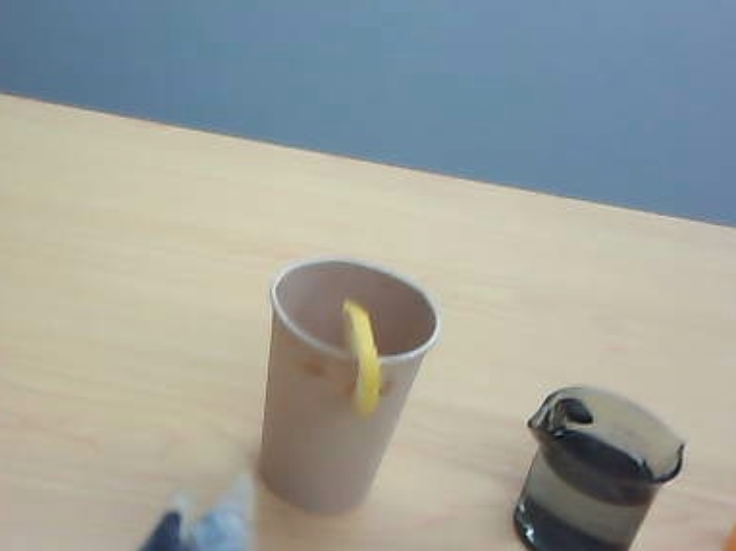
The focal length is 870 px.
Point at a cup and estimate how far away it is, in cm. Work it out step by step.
Pixel: (324, 447)
Edges: (274, 490), (375, 266)
Span in the image = √((375 − 274)² + (490 − 266)²) = 246 px
Real span ≈ 11.0 cm
Depth = focal length × real span / span in the image = 870 × 11.0 / 246 = 38.9 cm
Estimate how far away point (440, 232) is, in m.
0.659
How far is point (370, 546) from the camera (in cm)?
37.8
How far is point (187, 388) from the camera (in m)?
0.450
